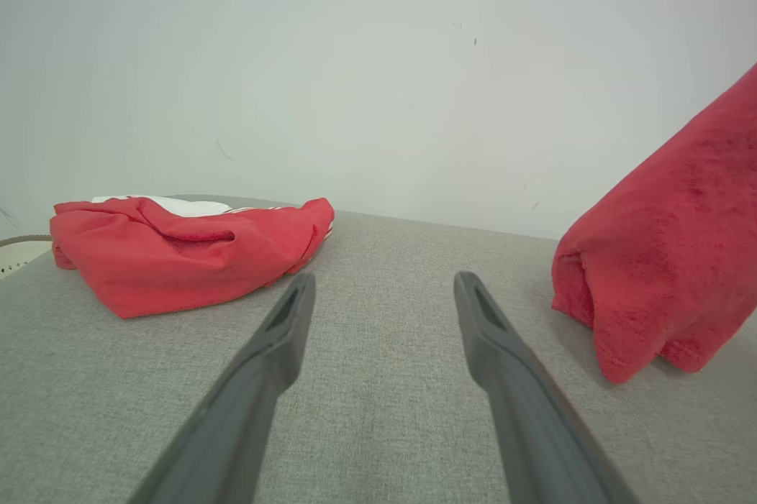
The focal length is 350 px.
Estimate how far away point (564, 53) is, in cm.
52.4
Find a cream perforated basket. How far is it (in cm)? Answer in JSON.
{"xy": [10, 252], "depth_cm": 61.1}
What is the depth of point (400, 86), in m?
0.54
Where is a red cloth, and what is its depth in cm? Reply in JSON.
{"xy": [160, 261], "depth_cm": 22.9}
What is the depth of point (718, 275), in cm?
19.4
